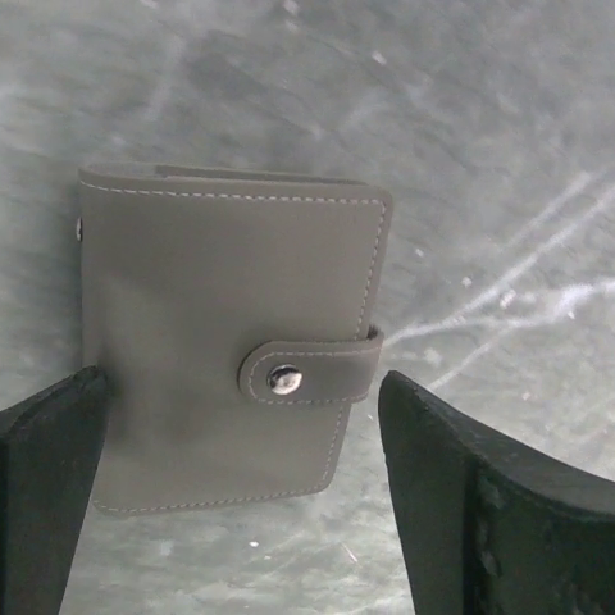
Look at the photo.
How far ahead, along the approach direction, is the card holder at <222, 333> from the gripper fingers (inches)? About 0.4in
